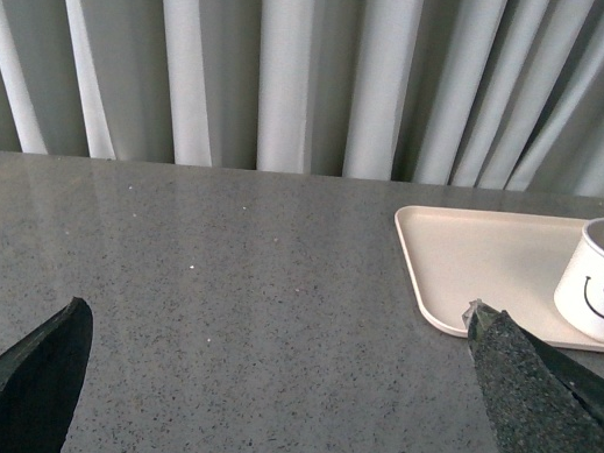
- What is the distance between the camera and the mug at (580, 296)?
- about 41.9 centimetres
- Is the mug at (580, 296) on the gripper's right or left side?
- right
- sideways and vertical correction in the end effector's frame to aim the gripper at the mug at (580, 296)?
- 30.7 centimetres to the right, 20.1 centimetres down
